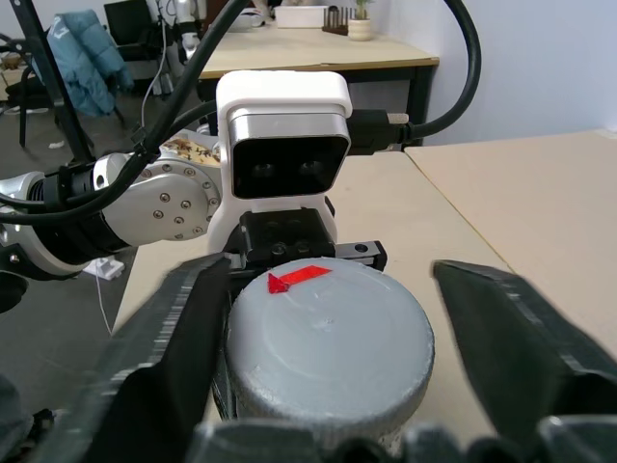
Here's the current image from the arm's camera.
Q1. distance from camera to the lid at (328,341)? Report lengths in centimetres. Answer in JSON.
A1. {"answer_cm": 8.5}

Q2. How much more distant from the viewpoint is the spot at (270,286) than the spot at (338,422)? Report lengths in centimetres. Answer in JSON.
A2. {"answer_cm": 3.0}

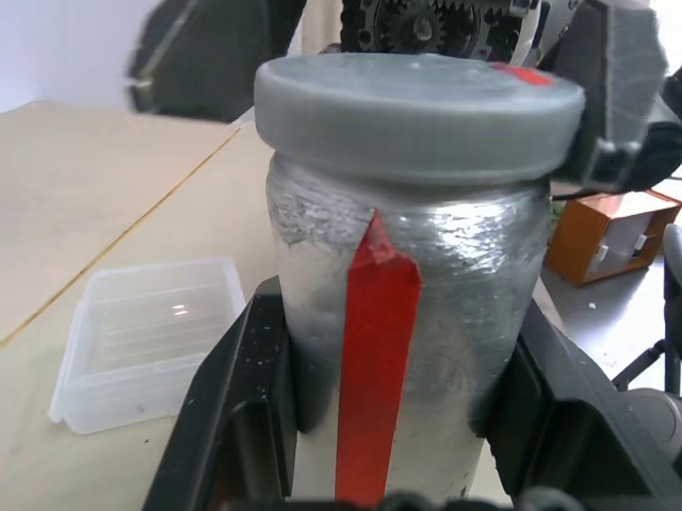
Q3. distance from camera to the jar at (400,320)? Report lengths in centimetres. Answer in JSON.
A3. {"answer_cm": 5.7}

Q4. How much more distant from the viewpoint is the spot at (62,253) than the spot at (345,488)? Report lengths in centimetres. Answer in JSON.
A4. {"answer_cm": 28.0}

